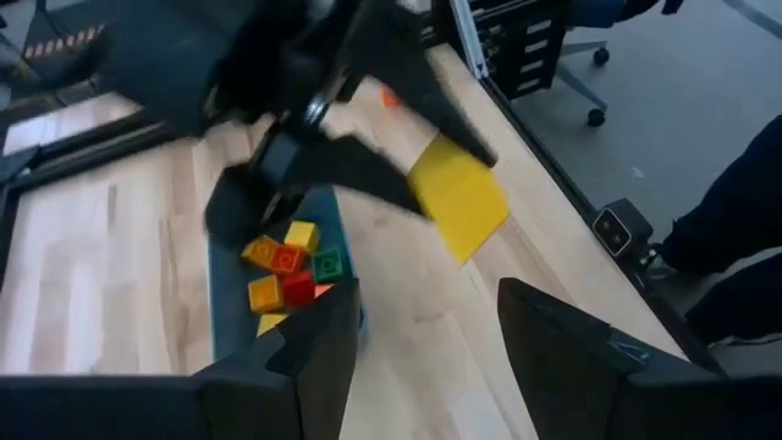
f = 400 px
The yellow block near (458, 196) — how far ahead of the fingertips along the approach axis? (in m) 0.057 meters
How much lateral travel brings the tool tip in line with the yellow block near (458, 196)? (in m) right: 0.015 meters
